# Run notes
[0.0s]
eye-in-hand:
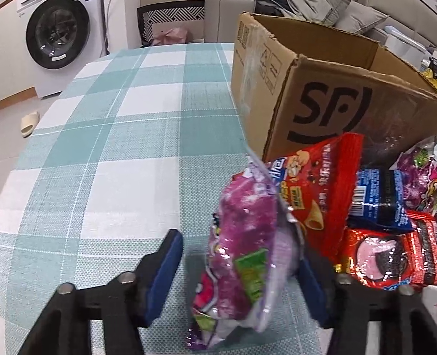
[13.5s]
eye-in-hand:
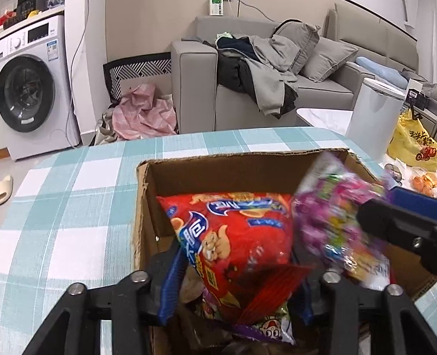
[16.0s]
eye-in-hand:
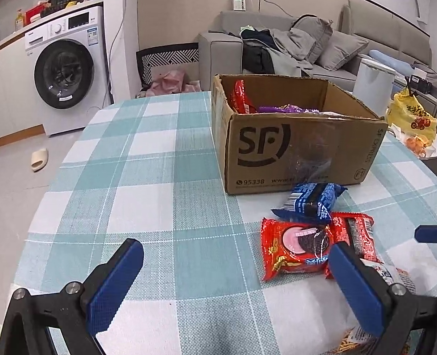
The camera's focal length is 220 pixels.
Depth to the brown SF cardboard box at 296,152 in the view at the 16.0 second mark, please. 234 millimeters
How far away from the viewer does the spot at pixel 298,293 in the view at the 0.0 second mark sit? 121 millimeters
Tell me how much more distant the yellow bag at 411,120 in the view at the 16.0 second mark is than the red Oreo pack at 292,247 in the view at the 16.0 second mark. 402 millimeters
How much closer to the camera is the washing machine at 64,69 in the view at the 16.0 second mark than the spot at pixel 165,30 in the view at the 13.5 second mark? 270 millimeters
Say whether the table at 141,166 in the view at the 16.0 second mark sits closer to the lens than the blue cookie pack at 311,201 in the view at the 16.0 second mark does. no
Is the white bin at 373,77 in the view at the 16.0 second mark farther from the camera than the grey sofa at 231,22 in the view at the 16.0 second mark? no
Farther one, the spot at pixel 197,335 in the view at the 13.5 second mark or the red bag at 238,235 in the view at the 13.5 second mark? the spot at pixel 197,335 in the view at the 13.5 second mark
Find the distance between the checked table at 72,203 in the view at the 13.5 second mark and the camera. 273 millimeters
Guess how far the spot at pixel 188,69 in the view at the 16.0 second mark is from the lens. 1769 millimeters
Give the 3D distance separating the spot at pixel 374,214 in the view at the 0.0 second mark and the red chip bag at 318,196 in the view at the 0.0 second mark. 61 millimeters
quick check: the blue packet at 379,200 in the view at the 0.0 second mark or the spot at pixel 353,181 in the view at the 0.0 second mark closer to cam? the spot at pixel 353,181 in the view at the 0.0 second mark
